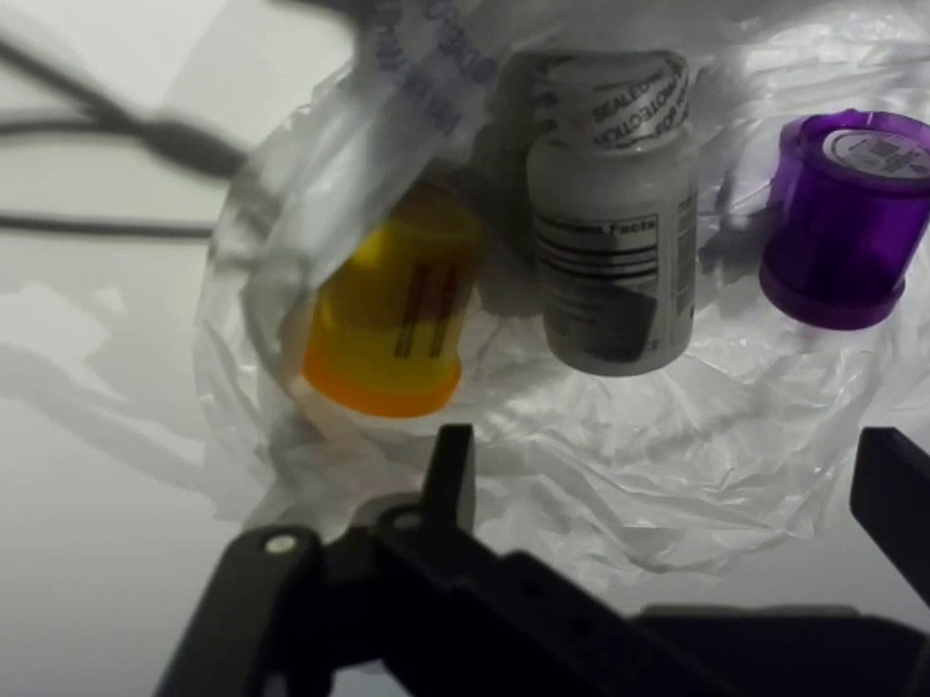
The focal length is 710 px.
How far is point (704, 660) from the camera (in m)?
0.09
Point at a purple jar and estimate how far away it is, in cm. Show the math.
Position in the image: (850, 227)
Edges: (835, 330), (880, 112)
Apparent span = √((880 - 835)² + (330 - 112)²) = 223 px
Physical span ≈ 6.5 cm
Depth = focal length × physical span / apparent span = 710 × 6.5 / 223 = 20.7 cm
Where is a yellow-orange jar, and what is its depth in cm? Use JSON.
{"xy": [394, 319], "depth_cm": 19.6}
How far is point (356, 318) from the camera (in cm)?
19.5
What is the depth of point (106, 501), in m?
0.29
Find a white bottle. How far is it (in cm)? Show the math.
Position in the image: (612, 253)
Edges: (612, 51), (612, 377)
Apparent span = 377 - 51 = 326 px
Physical span ≈ 9.0 cm
Depth = focal length × physical span / apparent span = 710 × 9.0 / 326 = 19.6 cm
